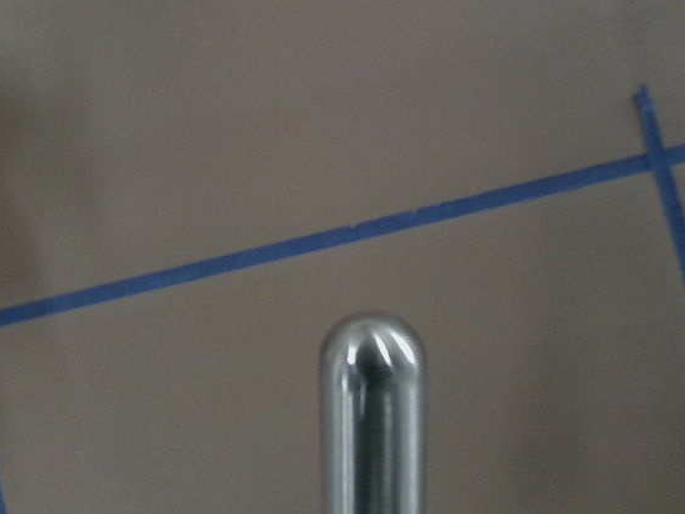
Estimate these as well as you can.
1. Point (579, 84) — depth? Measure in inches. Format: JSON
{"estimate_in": 12.2}
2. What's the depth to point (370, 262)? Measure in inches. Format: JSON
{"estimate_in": 12.2}
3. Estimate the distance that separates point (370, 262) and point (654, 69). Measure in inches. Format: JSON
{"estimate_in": 7.2}
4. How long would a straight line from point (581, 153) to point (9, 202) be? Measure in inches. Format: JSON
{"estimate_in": 12.5}
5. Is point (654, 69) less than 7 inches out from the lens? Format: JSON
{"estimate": false}
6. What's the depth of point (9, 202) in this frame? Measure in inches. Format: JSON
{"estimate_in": 12.6}
